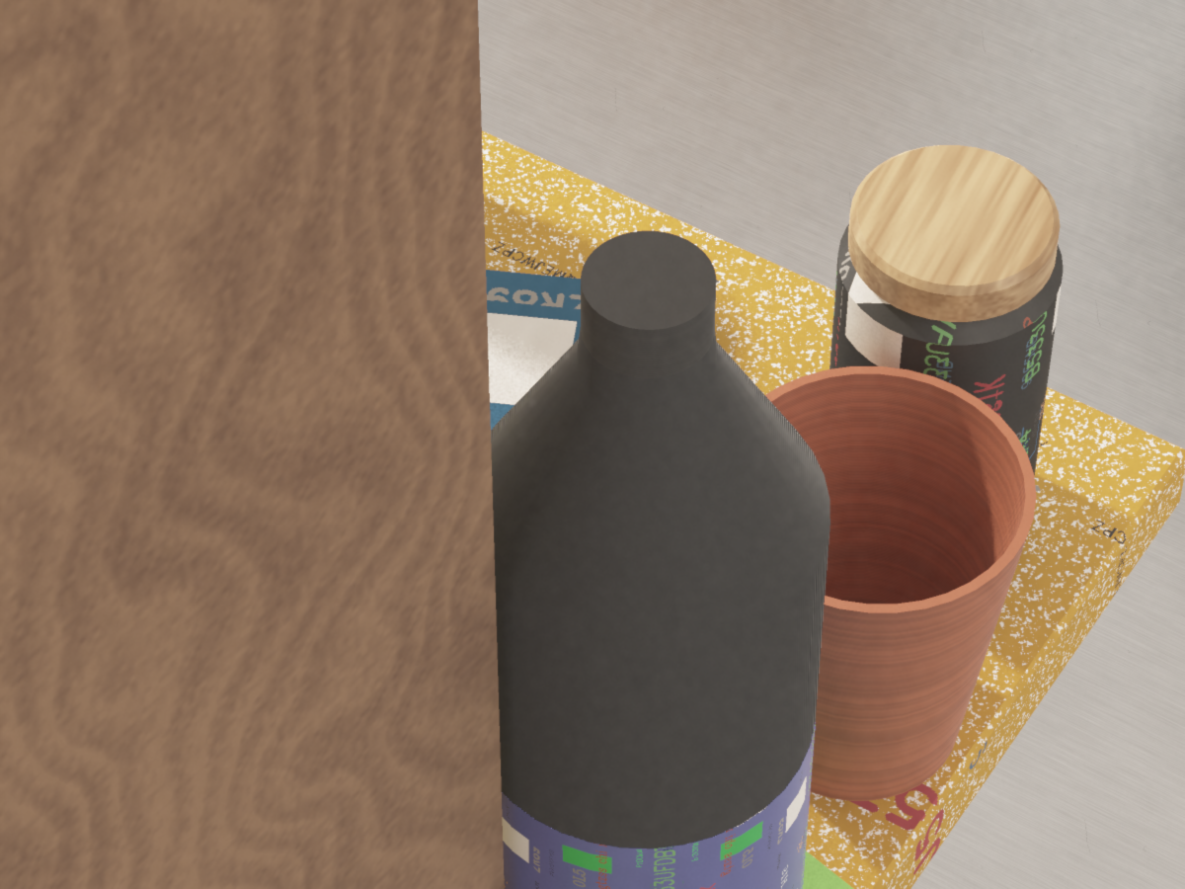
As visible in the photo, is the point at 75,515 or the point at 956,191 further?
the point at 956,191

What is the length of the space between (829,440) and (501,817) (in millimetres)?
219

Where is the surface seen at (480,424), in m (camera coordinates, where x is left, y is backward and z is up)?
(0.024, -0.813, 0.004)

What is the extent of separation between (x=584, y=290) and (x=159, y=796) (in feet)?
0.48

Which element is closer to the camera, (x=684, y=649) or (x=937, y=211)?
(x=684, y=649)

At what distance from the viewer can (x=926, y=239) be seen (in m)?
1.08

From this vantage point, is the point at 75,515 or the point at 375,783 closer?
the point at 75,515

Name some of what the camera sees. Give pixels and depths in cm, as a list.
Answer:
- bottle (655, 599): 86.0 cm

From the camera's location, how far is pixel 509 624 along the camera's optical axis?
87.8 centimetres

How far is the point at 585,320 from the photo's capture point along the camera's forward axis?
0.84 metres

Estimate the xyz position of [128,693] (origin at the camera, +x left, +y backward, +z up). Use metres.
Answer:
(0.093, -0.757, -0.050)

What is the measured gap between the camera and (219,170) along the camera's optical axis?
2.247 ft

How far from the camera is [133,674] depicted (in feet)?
2.48

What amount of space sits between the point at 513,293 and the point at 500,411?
0.168 feet

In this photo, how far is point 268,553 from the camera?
771mm

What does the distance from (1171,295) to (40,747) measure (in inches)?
58.07

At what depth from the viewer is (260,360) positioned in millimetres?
730

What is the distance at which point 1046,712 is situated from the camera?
1.95m
